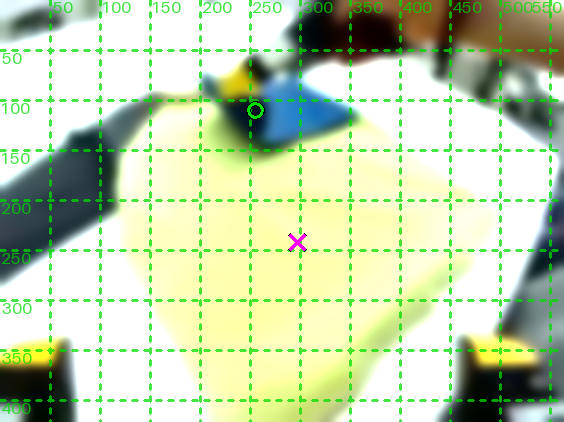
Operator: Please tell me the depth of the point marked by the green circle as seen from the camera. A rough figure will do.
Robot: 321 millimetres, roughly.
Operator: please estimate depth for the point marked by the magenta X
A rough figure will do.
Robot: It's about 254 millimetres away.
